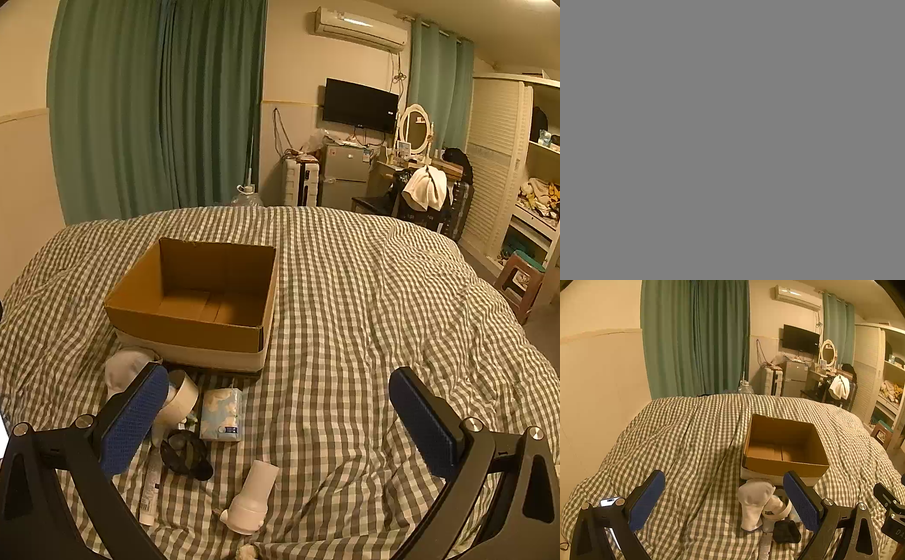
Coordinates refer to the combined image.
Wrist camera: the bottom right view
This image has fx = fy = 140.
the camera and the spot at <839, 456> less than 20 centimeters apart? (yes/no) No.
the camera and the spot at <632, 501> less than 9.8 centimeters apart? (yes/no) Yes.
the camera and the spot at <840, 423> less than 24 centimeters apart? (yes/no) No.
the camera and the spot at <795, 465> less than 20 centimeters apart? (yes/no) No.
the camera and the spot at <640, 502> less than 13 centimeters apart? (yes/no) Yes.
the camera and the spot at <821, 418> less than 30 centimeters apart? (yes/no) No.
